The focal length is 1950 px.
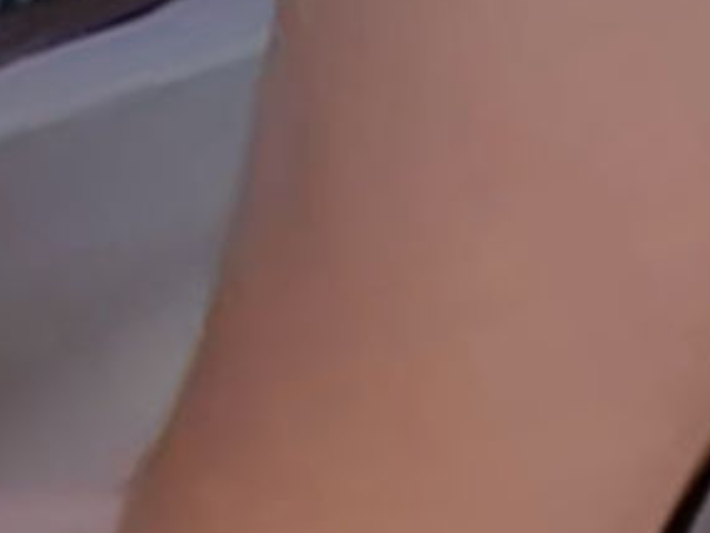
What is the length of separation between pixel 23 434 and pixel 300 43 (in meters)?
0.396

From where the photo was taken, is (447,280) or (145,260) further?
(145,260)

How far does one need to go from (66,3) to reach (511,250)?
12.43 inches

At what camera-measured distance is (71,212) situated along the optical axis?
560 millimetres

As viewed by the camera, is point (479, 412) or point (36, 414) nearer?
point (479, 412)

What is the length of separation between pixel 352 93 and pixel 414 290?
0.083 feet

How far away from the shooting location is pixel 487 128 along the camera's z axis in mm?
231

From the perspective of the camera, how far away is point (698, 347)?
0.834 feet

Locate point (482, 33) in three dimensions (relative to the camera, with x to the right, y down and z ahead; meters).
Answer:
(0.015, -0.027, 0.228)

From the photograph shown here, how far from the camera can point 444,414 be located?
0.249 meters

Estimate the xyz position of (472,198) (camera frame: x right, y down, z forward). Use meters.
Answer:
(0.014, -0.008, 0.236)

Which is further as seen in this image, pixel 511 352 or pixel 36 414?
pixel 36 414

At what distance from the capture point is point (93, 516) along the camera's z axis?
514mm

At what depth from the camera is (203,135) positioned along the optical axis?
566 mm

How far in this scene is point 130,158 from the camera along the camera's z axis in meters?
0.553

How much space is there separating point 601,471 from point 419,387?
0.094 ft

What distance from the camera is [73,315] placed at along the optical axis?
598 millimetres

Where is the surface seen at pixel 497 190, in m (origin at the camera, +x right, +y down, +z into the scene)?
(0.017, -0.009, 0.235)

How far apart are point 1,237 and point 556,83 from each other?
1.142ft

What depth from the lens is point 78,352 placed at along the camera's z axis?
0.612 metres
